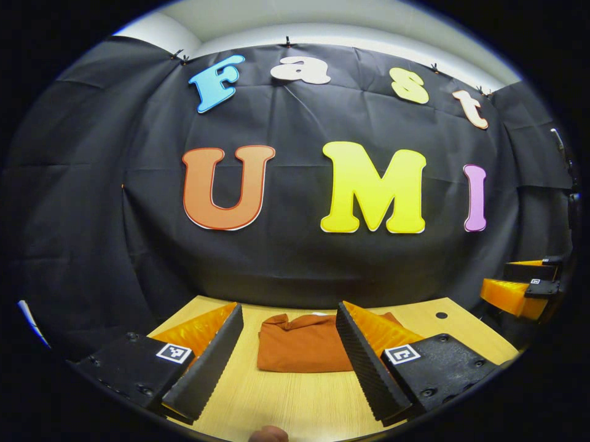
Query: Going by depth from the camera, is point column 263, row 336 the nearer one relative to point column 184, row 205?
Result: yes
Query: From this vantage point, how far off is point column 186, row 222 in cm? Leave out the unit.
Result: 57.8
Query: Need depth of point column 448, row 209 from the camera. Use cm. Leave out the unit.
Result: 53.9
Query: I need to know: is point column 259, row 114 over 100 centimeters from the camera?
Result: no
